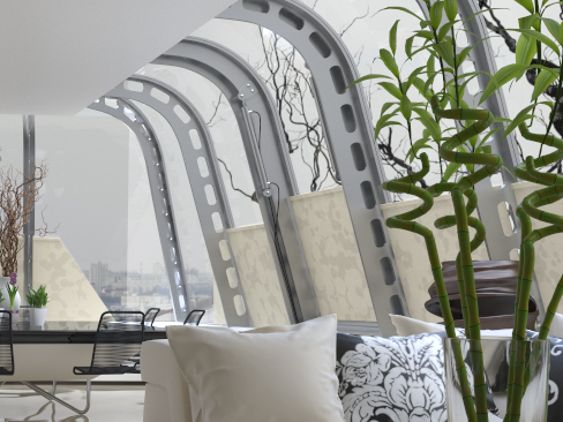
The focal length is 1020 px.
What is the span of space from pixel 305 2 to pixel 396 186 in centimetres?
564

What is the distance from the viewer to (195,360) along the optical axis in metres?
3.43

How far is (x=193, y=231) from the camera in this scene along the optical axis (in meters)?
11.6

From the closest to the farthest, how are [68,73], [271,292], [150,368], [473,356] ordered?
[473,356] → [150,368] → [68,73] → [271,292]

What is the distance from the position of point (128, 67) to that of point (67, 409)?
123 inches

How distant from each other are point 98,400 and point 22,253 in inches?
106

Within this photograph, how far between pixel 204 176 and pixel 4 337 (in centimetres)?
381

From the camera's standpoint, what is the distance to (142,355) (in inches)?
159

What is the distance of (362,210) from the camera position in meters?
7.75

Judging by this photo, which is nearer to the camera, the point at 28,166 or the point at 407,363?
the point at 407,363

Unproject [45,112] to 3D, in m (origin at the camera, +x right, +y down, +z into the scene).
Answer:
(-2.41, -1.01, 10.32)

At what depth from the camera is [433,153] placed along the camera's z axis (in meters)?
7.14

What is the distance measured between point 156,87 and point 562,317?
6.85m

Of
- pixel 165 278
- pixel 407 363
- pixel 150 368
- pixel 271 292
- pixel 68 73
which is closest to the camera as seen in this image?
pixel 407 363

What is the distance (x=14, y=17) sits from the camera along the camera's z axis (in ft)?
22.4

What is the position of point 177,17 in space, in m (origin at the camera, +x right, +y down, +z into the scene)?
(-0.71, -1.30, 6.89)

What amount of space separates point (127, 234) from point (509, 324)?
294 inches

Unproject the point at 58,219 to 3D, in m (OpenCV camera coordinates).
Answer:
(-2.64, 0.10, 11.91)

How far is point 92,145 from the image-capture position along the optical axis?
11.8 m

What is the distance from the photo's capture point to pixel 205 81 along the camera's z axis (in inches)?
385

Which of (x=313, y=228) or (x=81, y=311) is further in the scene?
(x=81, y=311)

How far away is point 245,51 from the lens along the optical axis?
8.78 m

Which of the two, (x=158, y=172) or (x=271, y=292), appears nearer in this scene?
(x=271, y=292)
